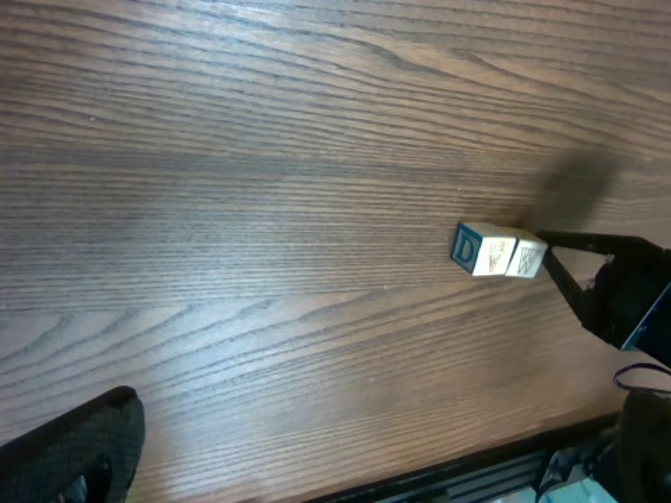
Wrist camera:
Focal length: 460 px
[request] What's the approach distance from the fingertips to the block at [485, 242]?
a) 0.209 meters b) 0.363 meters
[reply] a
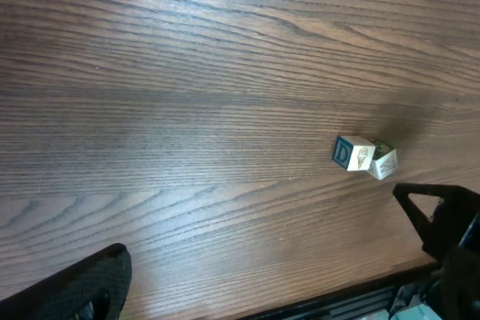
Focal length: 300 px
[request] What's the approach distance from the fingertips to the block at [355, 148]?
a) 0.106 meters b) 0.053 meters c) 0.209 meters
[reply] c
